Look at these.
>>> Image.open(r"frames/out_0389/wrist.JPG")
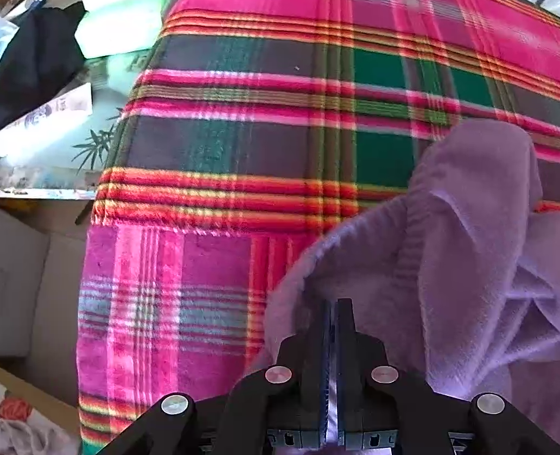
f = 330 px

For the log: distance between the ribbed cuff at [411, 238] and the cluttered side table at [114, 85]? 395 mm
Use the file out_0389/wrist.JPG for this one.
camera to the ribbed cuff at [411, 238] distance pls 151 mm
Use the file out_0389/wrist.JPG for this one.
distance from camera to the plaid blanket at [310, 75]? 210 mm
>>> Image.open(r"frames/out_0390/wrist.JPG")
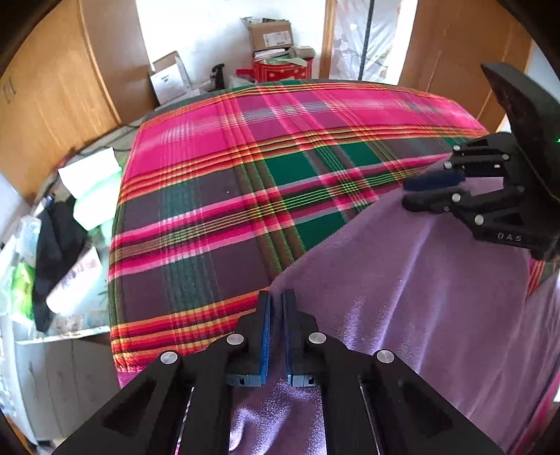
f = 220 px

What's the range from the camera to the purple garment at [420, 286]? 122 mm
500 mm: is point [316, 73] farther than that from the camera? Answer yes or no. yes
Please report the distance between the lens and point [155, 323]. 122 mm
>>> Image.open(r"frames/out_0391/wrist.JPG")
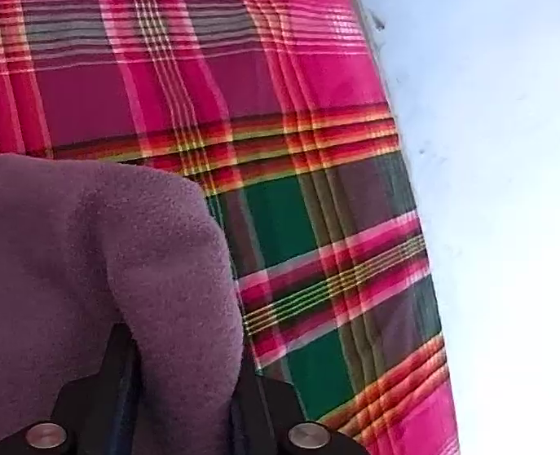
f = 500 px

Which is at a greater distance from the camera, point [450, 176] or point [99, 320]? point [450, 176]
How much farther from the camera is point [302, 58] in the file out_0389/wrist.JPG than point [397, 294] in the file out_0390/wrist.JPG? 97 mm
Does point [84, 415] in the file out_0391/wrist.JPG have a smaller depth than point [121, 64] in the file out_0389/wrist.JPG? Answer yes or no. yes
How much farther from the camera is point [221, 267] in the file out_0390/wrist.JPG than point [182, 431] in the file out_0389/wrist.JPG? 82 mm
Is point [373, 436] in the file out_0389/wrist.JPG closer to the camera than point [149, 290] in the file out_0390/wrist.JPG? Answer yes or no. yes
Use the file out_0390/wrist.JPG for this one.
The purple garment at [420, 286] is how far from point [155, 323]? 182 mm
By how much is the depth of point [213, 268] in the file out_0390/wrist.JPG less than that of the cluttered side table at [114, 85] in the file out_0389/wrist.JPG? 219 mm
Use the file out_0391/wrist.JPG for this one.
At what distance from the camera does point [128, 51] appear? 200 mm
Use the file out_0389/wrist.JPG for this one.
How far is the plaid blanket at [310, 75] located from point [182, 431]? 213 mm
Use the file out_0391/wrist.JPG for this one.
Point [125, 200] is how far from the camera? 118 mm
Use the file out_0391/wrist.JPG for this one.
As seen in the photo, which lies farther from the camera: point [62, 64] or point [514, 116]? point [514, 116]
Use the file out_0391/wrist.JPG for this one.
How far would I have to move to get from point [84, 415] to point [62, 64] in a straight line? 149 mm
